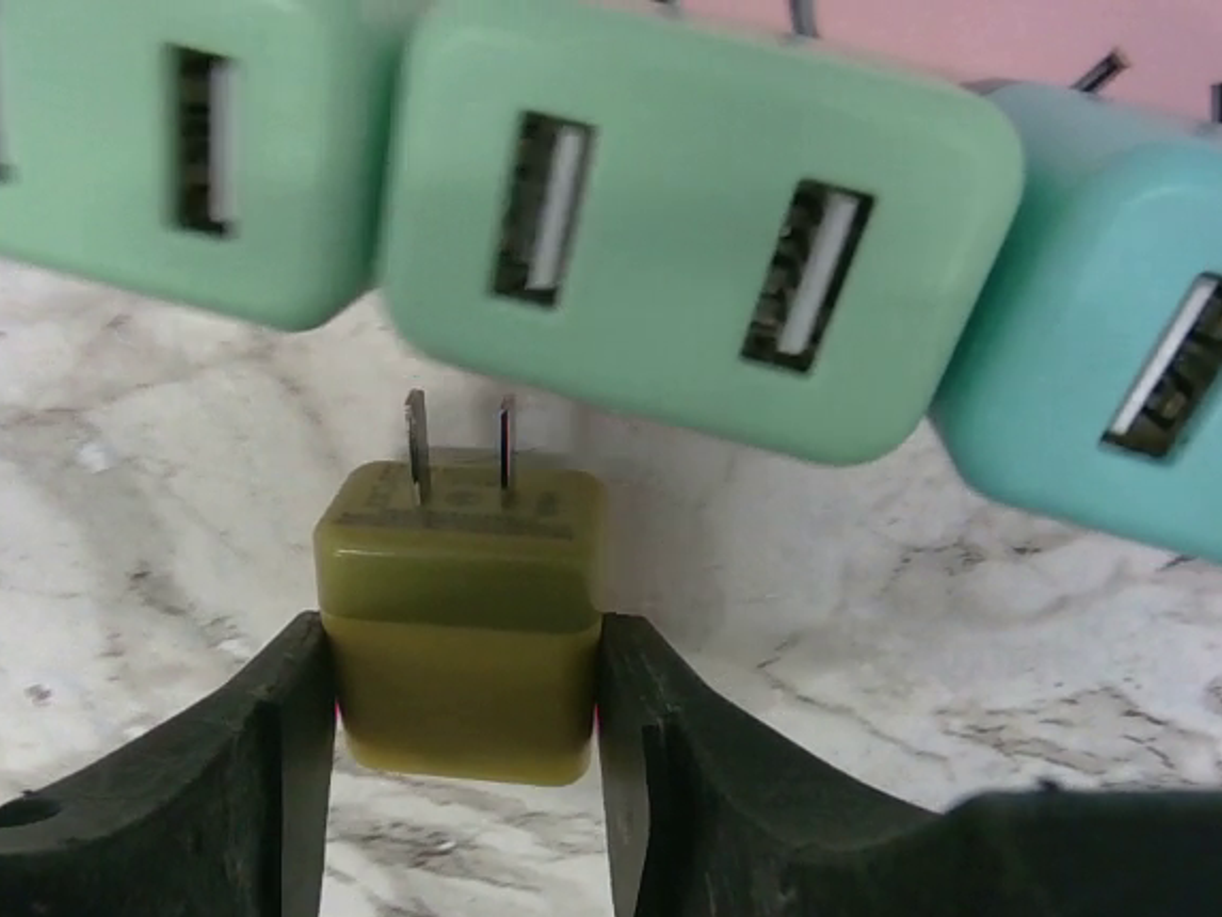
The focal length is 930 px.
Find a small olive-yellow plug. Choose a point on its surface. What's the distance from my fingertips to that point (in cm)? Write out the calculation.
Where the fingertips would meet: pixel (473, 632), depth ≈ 14.9 cm
Small olive-yellow plug: pixel (461, 619), depth ≈ 13.0 cm
Ahead = object depth - fingertip depth = 13.0 - 14.9 = -1.9 cm
Right of the fingertips ≈ -0.1 cm
Down from the fingertips ≈ -0.4 cm
Distance = sqrt(ahead^2 + right^2 + down^2) = sqrt((-1.9)^2 + (-0.1)^2 + (-0.4)^2) = 1.9 cm
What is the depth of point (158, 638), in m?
0.188
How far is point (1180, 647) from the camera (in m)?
0.146
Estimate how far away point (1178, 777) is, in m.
0.157
